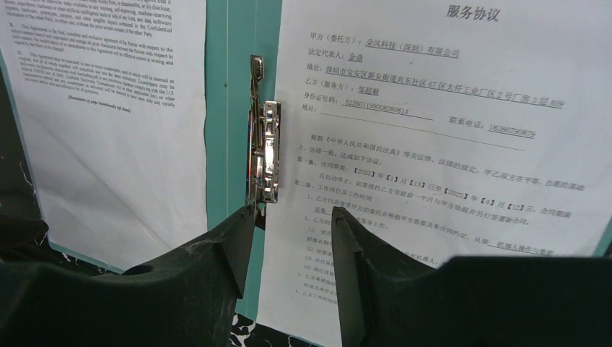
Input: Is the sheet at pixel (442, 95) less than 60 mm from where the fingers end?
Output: no
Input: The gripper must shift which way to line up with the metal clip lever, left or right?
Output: left
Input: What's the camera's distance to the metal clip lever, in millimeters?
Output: around 212 mm
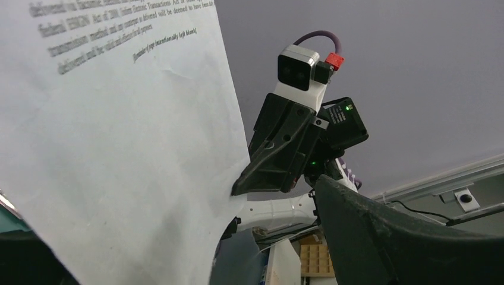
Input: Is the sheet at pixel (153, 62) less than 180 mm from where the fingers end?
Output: yes
